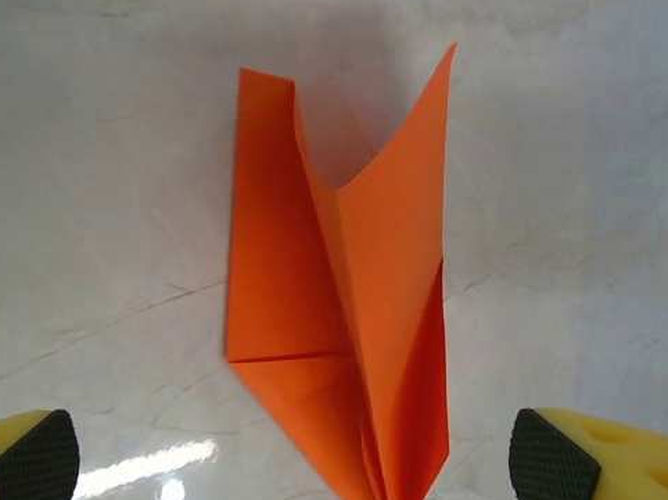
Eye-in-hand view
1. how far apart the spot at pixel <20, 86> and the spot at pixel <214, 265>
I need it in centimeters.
7.2
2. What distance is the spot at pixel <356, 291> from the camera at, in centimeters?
15.2
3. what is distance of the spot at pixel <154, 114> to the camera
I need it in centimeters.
14.8
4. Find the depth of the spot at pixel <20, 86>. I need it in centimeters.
12.3
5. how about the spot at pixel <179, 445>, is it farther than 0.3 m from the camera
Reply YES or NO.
NO
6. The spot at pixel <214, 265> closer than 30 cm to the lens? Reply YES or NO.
YES
